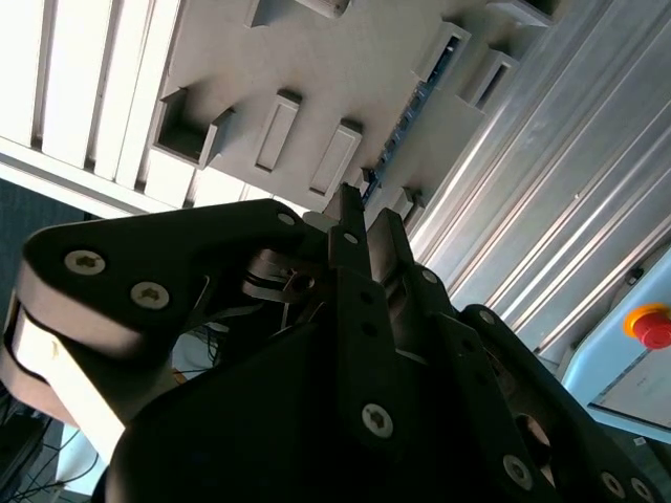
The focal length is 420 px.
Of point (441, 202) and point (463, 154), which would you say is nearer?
point (463, 154)

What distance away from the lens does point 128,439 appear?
0.180ft

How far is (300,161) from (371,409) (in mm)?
260

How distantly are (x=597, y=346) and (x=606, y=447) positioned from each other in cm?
32.0

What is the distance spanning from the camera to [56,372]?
0.240ft

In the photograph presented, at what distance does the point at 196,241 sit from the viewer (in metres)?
0.091

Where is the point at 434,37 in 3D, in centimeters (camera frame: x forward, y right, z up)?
(25.8, 6.3, 13.2)

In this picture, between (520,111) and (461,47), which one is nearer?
(461,47)

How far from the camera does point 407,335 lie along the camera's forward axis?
0.111m

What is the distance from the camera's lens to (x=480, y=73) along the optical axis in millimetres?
263

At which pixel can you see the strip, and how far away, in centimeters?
[402, 126], 28.7 centimeters

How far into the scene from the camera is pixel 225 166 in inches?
12.37

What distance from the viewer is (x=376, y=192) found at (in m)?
0.315

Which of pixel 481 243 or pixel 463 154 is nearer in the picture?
pixel 463 154

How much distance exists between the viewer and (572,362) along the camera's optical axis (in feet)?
1.226

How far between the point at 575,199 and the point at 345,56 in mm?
210

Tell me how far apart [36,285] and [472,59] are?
27.8 cm

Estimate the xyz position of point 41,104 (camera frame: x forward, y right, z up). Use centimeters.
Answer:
(29.9, -21.3, 10.5)
